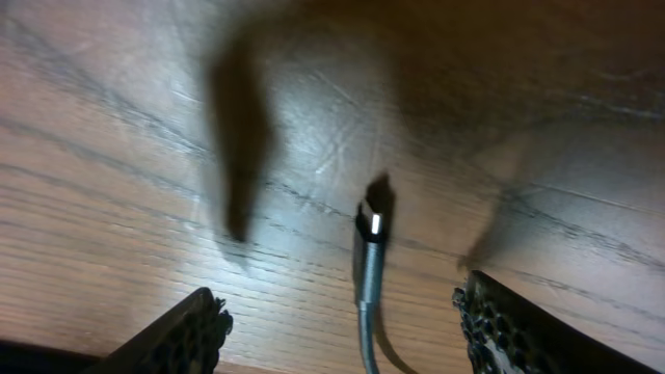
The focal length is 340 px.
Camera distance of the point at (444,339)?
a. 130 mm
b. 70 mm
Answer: a.
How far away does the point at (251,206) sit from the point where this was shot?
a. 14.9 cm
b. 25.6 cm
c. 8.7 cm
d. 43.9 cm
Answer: c.
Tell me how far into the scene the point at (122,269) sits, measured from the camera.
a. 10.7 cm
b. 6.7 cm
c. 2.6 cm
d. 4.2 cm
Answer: a.
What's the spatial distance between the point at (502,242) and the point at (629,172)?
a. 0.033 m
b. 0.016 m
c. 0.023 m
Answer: a.
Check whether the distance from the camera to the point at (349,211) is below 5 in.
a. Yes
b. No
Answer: a.
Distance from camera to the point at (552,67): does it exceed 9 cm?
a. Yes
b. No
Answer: b.
